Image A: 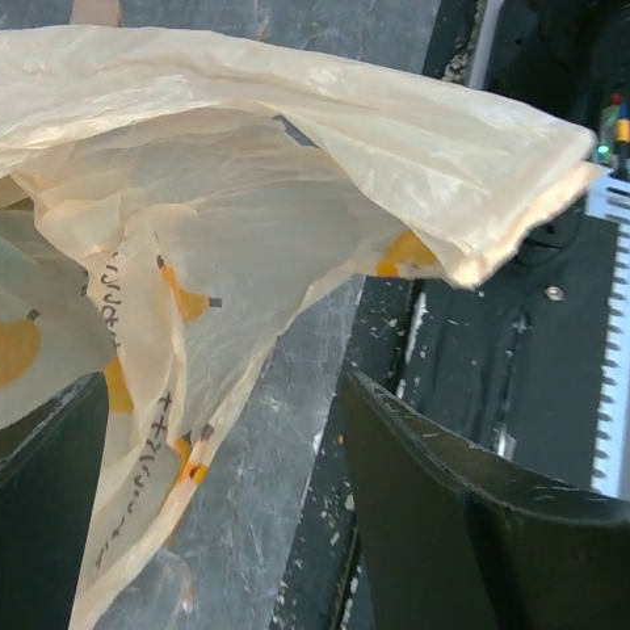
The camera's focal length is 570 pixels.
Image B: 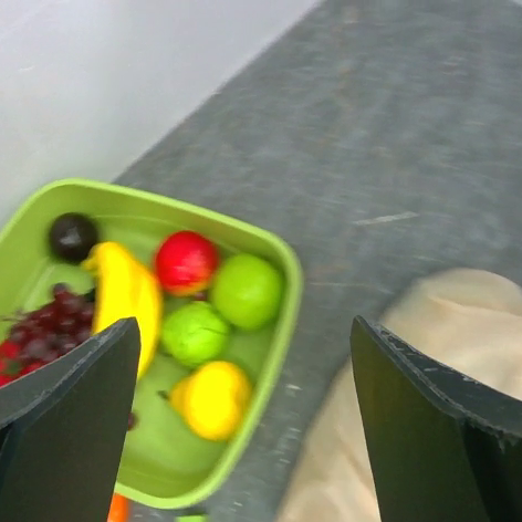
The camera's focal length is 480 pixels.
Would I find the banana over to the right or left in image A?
left
